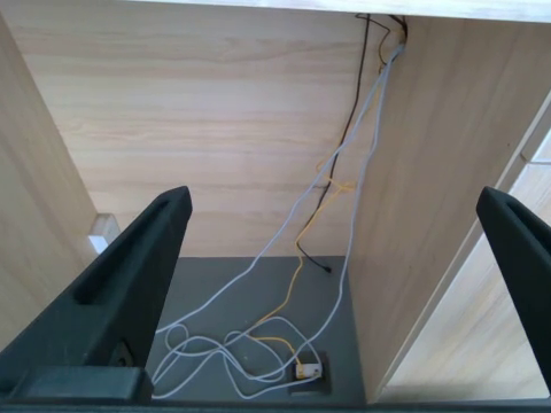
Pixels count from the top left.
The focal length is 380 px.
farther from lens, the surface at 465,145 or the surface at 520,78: surface at 465,145
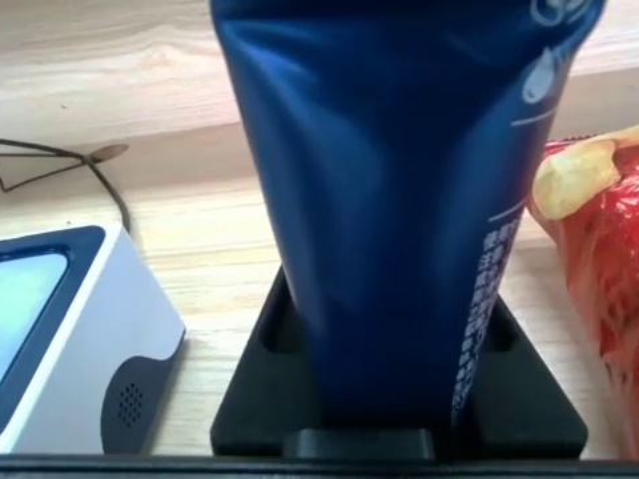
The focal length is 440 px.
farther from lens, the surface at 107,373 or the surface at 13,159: surface at 13,159
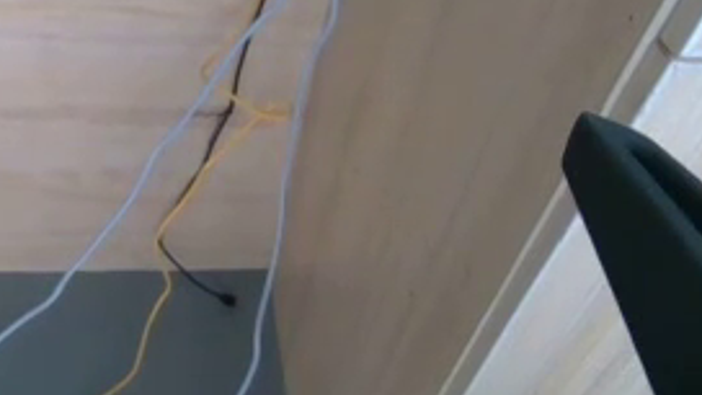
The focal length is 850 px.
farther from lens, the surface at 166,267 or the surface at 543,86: surface at 166,267
